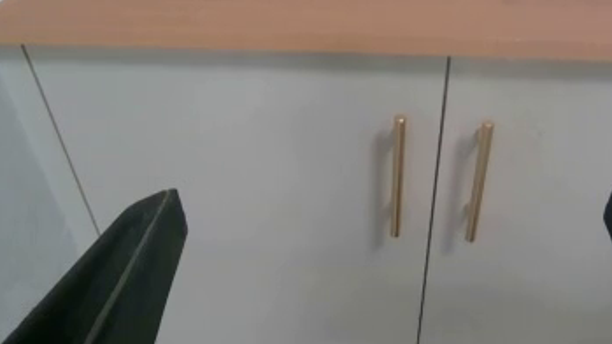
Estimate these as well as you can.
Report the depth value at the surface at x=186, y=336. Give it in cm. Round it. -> 82 cm
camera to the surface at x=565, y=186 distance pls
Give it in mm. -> 562 mm
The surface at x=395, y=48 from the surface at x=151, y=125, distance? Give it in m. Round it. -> 0.26 m
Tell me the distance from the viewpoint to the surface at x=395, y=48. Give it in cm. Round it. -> 50 cm
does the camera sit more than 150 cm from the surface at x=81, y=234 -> no
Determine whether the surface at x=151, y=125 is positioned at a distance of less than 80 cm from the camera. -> yes
